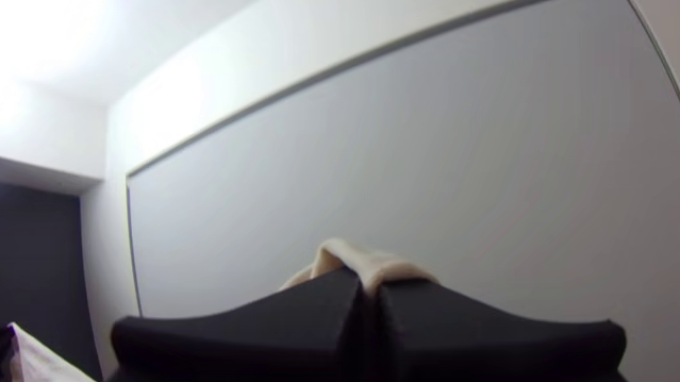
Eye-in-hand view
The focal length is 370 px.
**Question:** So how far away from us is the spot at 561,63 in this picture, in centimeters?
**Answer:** around 68.6 cm

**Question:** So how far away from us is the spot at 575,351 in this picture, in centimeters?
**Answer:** around 3.6 cm

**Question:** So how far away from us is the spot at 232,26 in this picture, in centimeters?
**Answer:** around 110.1 cm

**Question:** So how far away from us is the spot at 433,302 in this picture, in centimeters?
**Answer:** around 6.3 cm

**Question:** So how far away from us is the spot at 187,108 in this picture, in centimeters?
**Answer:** around 115.4 cm

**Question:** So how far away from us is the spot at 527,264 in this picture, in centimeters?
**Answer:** around 69.7 cm

